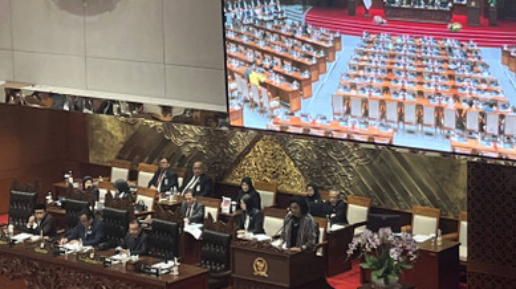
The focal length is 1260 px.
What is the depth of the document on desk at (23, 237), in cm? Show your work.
Opposite edges: (14, 240), (32, 234)
Physical size ≈ 20.8 cm
Apparent size = √((32 - 14)² + (240 - 234)²) = 19 px
Distance from the camera = focal length · physical size / apparent size = 1260 · 20.8 / 19 = 1379.4 cm
